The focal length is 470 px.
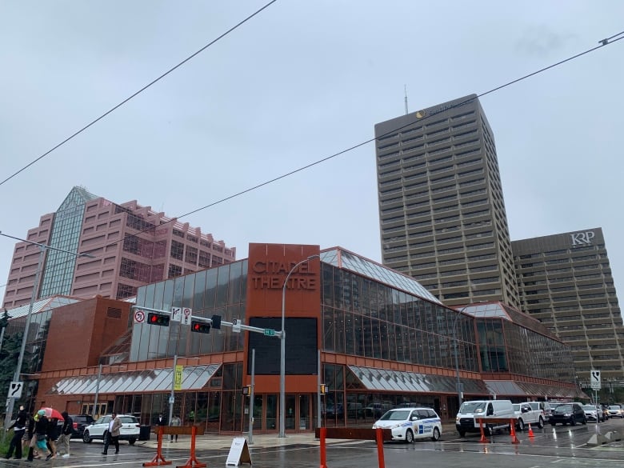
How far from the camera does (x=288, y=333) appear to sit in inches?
1351

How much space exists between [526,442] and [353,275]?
20.5 meters

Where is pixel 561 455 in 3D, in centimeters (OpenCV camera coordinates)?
(852, 758, 1609)

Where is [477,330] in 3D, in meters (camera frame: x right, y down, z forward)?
(21.36, 12.52, 60.84)

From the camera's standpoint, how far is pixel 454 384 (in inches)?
1984

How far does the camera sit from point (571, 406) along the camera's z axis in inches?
1462

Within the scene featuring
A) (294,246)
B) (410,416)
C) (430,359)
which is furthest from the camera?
(430,359)

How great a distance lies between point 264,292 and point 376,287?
40.5ft

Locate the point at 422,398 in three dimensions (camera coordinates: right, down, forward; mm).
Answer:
(10279, 15325, 43969)

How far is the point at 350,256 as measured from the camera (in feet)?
151

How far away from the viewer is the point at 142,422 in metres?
39.3

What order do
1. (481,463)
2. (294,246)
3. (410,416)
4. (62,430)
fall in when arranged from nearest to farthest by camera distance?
(481,463) < (62,430) < (410,416) < (294,246)

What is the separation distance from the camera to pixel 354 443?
992 inches

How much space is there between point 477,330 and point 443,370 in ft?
41.1

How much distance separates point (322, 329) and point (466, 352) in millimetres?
28804

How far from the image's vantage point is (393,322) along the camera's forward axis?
44375 millimetres

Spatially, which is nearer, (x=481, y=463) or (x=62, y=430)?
(x=481, y=463)

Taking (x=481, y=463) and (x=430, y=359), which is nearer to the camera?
(x=481, y=463)

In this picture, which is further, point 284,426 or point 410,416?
point 284,426

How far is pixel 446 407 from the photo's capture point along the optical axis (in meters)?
47.4

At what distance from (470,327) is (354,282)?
26.7 meters

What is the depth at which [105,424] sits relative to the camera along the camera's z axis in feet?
95.8

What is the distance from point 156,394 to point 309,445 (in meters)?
20.2
